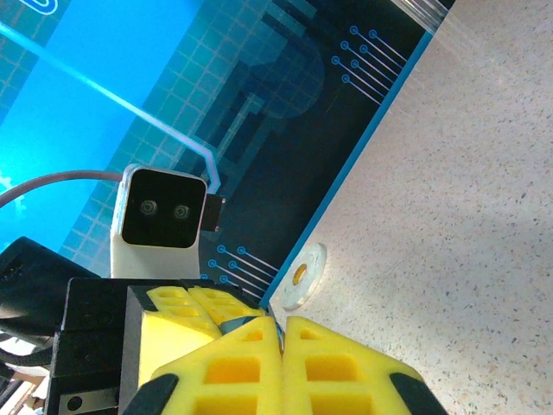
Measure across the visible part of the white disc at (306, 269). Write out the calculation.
Actual size ≈ 12.5 cm
Edges: (284, 308), (321, 245)
Size in the image = √((321 - 284)² + (308 - 245)²) = 73 px
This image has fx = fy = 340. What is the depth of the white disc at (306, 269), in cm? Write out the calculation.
Depth = focal length × actual size / size in the image = 340 × 12.5 / 73 = 58.2 cm
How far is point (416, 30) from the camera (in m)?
0.730
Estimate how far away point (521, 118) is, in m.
0.334
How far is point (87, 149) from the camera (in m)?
0.645
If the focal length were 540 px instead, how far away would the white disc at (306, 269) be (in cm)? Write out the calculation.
Depth = focal length × actual size / size in the image = 540 × 12.5 / 73 = 92.5 cm
